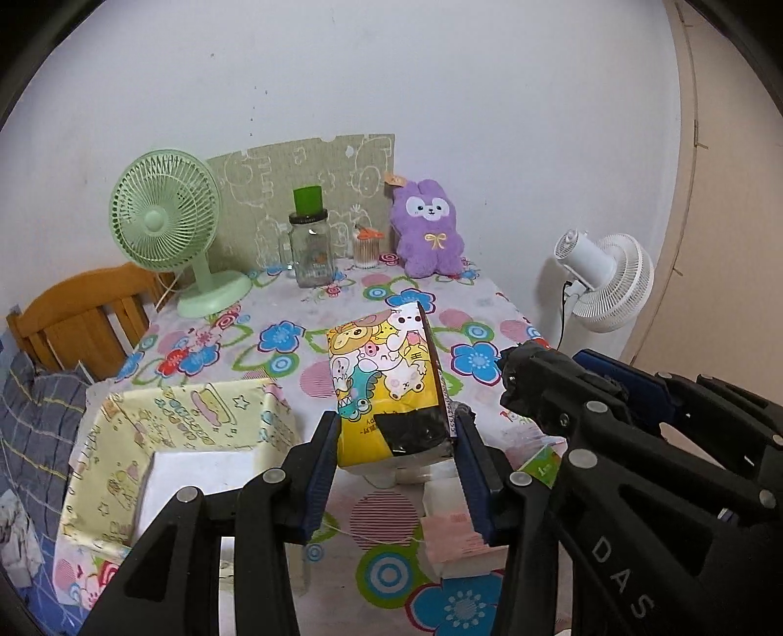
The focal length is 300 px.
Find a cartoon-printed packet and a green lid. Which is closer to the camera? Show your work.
Cartoon-printed packet: at (390, 387), depth ≈ 12.1 cm
Green lid: at (308, 202), depth ≈ 47.3 cm
Comparison: 12.1 < 47.3
Closer: cartoon-printed packet
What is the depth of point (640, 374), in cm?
8.9
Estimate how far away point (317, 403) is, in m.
0.33
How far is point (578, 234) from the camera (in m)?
0.59
